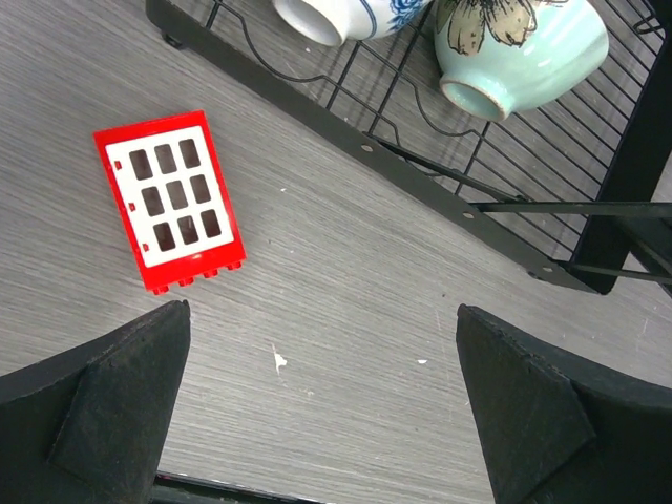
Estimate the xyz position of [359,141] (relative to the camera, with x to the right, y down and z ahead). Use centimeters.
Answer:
(1.5, -7.1, 29.1)

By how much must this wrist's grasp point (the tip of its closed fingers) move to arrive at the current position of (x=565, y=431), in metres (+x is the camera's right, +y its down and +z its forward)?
(0.046, 0.013, -0.069)

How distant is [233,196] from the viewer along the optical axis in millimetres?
315

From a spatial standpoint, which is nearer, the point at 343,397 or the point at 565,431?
the point at 565,431

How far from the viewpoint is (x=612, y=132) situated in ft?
1.503

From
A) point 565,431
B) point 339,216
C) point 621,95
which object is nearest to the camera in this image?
point 565,431

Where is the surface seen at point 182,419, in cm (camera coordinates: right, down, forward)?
(-10.9, 11.8, 31.7)

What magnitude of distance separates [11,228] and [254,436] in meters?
0.216

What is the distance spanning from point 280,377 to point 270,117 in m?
0.192

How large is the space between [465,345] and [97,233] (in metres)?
0.243

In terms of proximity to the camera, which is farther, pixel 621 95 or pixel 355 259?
pixel 621 95

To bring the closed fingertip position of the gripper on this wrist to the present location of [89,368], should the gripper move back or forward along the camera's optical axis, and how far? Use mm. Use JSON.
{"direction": "back", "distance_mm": 64}

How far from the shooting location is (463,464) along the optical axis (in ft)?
1.402

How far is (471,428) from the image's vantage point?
427 mm

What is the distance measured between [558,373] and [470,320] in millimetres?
48

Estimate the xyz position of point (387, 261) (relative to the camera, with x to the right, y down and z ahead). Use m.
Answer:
(0.042, 0.008, 0.370)

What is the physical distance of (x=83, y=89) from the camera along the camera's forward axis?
0.271 metres

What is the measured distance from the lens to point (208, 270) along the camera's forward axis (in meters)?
0.282

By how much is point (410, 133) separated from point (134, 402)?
1.009 feet

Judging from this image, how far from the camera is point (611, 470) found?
0.222 ft

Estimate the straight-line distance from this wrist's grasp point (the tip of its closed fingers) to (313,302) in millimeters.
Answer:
200

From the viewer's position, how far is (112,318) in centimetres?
29.2

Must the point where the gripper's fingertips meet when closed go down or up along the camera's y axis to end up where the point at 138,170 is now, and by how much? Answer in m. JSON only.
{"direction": "up", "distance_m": 0.066}

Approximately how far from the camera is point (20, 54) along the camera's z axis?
0.842ft

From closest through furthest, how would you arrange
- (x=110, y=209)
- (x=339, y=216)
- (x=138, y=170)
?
1. (x=138, y=170)
2. (x=110, y=209)
3. (x=339, y=216)

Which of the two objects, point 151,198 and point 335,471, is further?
point 335,471

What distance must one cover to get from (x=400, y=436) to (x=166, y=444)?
194 mm
